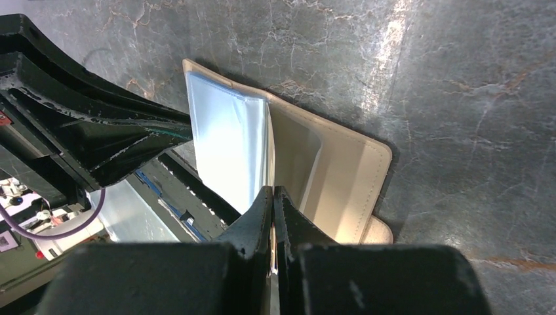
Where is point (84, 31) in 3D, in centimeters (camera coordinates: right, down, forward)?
(-23.6, -15.6, 34.4)

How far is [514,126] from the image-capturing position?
0.299 feet

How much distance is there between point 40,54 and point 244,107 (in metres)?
0.111

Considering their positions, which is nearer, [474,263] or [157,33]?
[474,263]

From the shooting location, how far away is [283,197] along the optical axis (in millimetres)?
122

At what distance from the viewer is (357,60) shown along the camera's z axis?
119 millimetres

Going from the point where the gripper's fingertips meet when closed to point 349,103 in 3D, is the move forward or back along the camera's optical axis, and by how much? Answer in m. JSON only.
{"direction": "back", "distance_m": 0.020}

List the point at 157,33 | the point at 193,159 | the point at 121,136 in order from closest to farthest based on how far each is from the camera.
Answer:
the point at 121,136 < the point at 157,33 < the point at 193,159

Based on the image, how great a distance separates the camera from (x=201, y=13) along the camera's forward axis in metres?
0.178

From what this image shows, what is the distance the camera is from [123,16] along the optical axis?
25.4 cm

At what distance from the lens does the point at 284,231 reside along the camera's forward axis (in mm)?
85

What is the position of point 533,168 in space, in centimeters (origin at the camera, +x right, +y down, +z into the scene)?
(8.4, 0.3, 9.2)

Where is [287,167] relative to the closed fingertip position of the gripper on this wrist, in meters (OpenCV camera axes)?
(0.008, -0.012, 0.025)

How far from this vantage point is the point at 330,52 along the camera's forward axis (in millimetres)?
127

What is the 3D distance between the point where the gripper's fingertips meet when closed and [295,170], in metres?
0.026

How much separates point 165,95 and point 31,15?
0.468 metres

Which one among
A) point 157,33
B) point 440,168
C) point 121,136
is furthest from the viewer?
point 157,33

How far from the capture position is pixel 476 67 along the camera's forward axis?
9.2cm

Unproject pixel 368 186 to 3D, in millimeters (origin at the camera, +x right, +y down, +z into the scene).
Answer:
(45, 13, 137)

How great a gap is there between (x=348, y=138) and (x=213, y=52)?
0.108 metres

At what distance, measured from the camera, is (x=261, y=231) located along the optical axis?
85 millimetres

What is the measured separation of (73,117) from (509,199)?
206mm

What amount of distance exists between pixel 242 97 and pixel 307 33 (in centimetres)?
5.9

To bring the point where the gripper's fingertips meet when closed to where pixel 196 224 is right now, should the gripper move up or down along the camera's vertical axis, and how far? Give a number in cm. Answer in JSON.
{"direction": "down", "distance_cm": 5.8}

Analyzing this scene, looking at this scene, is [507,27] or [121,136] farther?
[121,136]

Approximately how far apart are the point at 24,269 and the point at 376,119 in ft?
17.532
